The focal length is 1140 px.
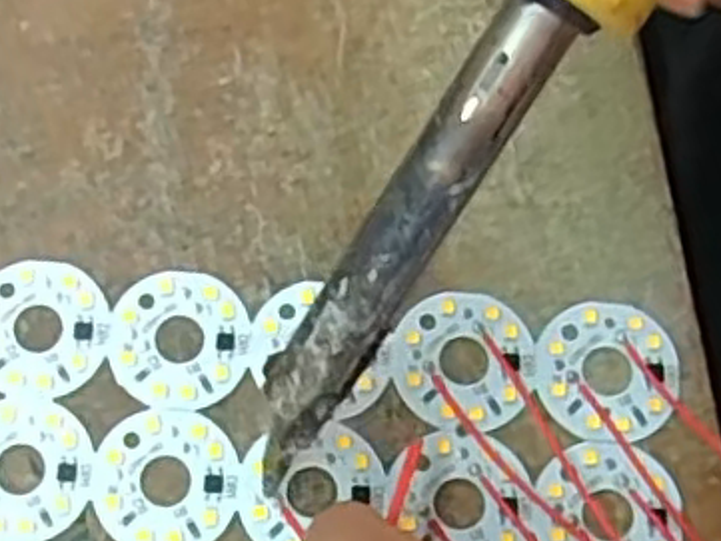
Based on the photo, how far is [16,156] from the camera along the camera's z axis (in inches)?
9.99

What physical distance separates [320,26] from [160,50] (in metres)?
0.038

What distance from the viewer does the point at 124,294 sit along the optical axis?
24.5 centimetres

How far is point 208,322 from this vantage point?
245 mm

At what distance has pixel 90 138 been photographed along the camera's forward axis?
25.7cm

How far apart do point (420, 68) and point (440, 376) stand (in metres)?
0.073

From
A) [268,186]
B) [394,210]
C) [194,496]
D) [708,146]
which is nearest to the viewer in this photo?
[394,210]

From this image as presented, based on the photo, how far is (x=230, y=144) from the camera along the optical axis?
0.260 m

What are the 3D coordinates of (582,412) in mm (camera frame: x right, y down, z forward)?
(47, 30, 247)

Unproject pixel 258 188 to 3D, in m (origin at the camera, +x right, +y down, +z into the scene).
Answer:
(-0.023, -0.018, 0.257)

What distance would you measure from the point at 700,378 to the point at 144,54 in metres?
0.144

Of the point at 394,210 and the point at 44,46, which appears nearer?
the point at 394,210

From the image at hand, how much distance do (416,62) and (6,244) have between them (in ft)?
0.338

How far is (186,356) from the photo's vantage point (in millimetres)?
243

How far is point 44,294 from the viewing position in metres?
0.244

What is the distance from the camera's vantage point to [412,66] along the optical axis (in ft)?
0.885

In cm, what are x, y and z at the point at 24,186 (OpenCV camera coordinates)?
(-7.5, -1.9, 25.2)

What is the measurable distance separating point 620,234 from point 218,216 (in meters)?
0.090

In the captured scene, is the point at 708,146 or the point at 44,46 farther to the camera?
the point at 708,146

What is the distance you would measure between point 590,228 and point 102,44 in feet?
0.391

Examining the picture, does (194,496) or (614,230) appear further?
(614,230)

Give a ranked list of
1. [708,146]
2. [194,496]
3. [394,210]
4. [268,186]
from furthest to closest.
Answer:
1. [708,146]
2. [268,186]
3. [194,496]
4. [394,210]

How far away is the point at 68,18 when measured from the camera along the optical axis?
0.869 feet
